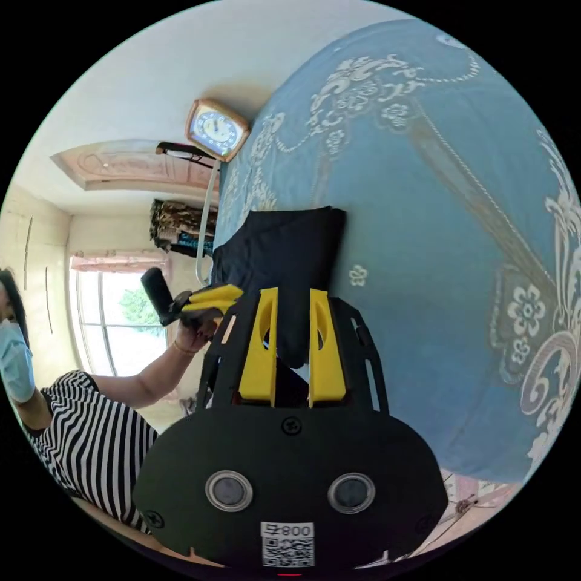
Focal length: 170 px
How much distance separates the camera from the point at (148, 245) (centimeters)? 177.5 cm
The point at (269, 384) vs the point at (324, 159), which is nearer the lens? the point at (269, 384)
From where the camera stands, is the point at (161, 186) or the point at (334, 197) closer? the point at (334, 197)
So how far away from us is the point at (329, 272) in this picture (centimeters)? 17.6 cm
